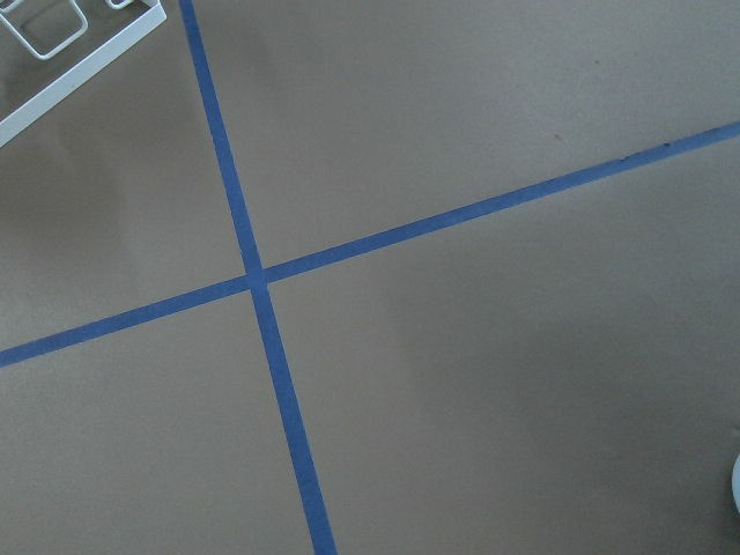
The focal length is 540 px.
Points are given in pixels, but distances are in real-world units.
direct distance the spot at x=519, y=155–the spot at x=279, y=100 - 16.5 cm.
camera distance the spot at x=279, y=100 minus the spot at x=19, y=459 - 9.0 cm.
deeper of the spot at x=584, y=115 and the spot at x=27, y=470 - The spot at x=584, y=115.
